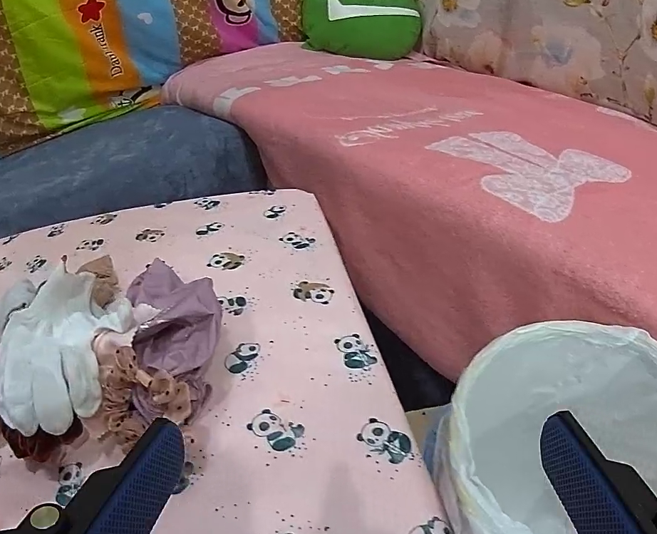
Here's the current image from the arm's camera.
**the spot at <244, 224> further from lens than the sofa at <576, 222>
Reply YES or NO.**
YES.

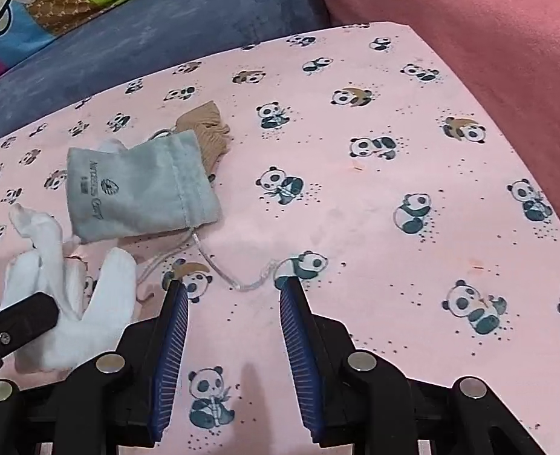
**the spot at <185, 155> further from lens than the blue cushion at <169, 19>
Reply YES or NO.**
NO.

